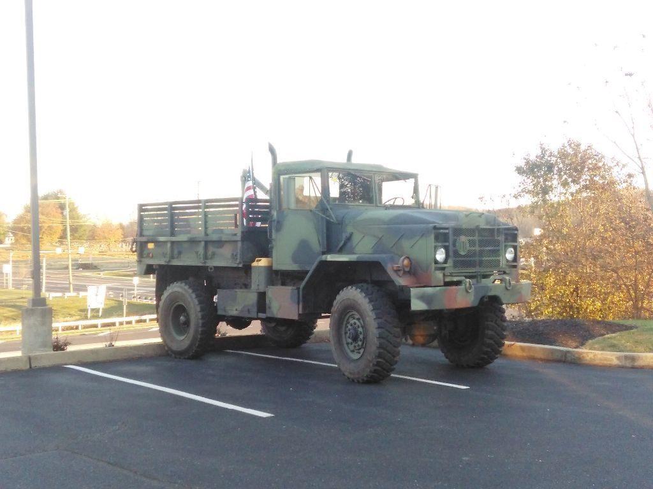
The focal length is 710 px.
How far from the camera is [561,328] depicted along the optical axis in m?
11.5

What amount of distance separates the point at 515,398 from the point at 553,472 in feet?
8.76

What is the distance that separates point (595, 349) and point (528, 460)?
17.8 ft

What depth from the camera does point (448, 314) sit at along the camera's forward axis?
9.59 metres

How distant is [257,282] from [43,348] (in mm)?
3247

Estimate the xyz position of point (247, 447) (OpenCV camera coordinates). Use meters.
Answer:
(-0.66, 1.69, 5.90)

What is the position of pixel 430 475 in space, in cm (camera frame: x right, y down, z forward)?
(75, 167, 516)

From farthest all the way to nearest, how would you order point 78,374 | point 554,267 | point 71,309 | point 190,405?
point 71,309, point 554,267, point 78,374, point 190,405

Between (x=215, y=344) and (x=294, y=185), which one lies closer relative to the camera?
(x=294, y=185)

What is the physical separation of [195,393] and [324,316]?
2.91 meters

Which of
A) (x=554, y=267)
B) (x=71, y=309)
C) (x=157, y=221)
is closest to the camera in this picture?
(x=157, y=221)

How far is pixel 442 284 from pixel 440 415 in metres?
1.99

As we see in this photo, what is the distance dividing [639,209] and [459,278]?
10692 millimetres

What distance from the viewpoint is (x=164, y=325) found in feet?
38.1

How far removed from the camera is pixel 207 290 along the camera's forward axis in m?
11.5

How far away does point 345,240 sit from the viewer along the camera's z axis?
30.9 feet

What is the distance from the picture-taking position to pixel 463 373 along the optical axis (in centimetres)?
947

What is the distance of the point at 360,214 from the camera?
9422mm

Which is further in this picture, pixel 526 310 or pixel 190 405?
pixel 526 310

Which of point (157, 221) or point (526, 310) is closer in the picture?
point (157, 221)

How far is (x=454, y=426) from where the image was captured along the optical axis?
21.7 feet

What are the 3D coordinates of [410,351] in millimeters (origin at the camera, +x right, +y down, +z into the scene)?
(1387, 1754, 11703)

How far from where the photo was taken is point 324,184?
9750 mm
